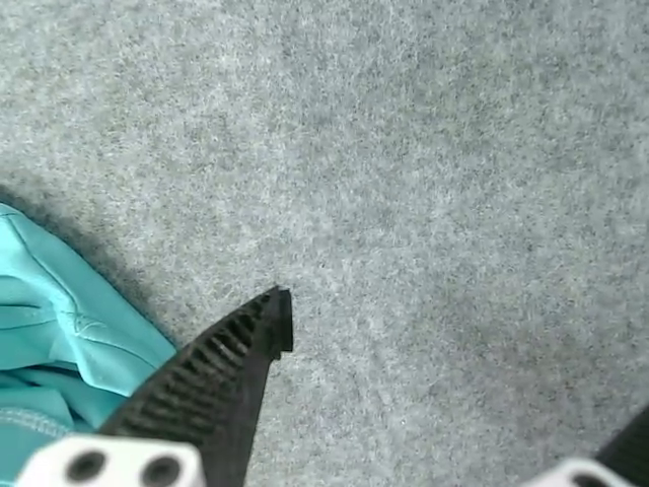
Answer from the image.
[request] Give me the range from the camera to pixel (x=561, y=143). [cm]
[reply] About 17.6 cm.
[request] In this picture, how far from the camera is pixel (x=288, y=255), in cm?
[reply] About 19.3 cm.
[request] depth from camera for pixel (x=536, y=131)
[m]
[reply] About 0.175 m.
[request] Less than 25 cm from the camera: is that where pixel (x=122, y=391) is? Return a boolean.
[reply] True
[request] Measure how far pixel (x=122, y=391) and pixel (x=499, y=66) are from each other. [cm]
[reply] About 19.2 cm.
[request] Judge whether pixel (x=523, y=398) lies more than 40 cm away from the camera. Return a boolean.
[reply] False
